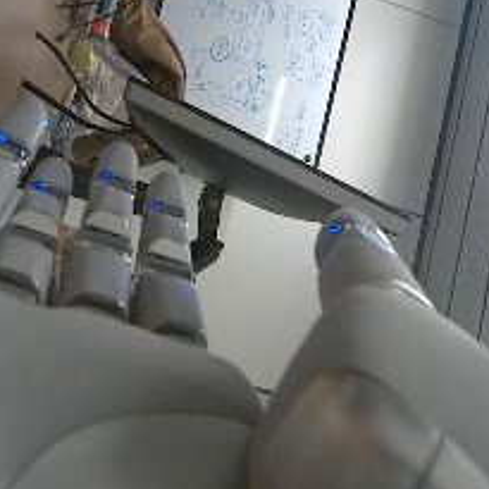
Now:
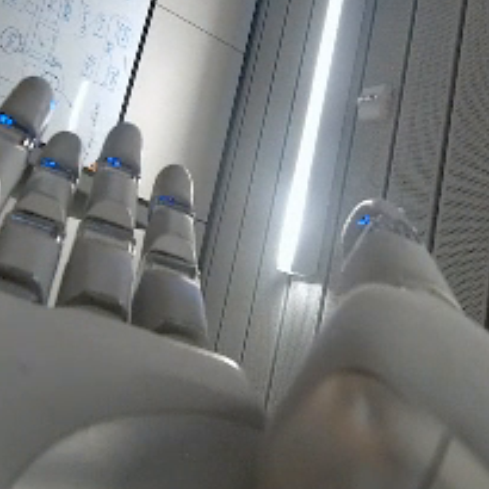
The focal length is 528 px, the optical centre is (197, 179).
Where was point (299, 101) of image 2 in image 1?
out of view
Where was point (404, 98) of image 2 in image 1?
out of view
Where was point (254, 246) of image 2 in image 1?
[482, 244]
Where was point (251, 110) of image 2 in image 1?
[473, 91]
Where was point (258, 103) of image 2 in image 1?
[481, 83]
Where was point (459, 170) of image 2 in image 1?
out of view
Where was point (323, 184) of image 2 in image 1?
out of view
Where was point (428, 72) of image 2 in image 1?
out of view
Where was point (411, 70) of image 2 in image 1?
out of view
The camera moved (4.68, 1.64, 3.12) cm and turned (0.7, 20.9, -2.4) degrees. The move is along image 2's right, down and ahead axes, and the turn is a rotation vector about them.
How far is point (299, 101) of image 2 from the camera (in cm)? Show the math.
In image 1: out of view, so can't triangulate
Depth by eye ≈ 224.7 cm
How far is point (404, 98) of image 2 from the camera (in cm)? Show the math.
In image 1: out of view, so can't triangulate
Depth by eye ≈ 179.0 cm
